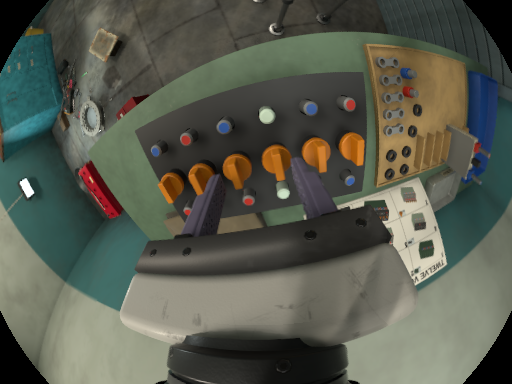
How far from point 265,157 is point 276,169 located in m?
0.019

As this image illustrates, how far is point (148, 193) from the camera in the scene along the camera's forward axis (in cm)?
42.5

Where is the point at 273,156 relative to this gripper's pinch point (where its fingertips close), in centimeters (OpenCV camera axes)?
(1.4, -1.6, -0.9)

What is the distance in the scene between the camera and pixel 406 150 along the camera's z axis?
0.313 meters

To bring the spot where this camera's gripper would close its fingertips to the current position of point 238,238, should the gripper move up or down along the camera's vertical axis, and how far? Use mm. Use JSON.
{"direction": "down", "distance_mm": 33}

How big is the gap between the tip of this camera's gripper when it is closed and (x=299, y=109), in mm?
82

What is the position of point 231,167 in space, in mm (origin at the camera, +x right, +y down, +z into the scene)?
(-22, -22, 150)

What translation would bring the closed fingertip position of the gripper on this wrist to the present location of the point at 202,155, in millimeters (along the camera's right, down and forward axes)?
(-60, -26, 28)

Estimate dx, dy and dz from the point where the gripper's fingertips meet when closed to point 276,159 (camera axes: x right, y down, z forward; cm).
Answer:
(1.7, -1.3, -0.7)

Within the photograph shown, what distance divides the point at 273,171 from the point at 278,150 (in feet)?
0.086

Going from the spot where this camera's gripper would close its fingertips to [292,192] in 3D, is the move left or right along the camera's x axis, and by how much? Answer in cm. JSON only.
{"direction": "right", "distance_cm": 4.4}

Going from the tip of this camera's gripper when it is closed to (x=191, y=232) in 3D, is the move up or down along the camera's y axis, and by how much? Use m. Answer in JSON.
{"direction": "down", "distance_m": 0.039}

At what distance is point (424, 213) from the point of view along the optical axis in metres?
0.328

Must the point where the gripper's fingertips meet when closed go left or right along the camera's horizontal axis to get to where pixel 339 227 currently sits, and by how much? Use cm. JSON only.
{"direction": "right", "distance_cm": 3.0}

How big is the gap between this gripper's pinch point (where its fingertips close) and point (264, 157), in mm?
22

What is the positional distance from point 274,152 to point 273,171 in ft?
0.086

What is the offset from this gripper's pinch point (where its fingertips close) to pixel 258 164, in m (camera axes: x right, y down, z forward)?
(0.002, -0.016, 0.034)

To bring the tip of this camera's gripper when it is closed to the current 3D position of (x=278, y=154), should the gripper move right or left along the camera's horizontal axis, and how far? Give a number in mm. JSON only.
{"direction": "right", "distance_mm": 18}

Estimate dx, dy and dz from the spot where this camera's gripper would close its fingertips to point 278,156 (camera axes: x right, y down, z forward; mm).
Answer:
(18, -16, -9)

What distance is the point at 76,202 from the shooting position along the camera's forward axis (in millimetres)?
1297
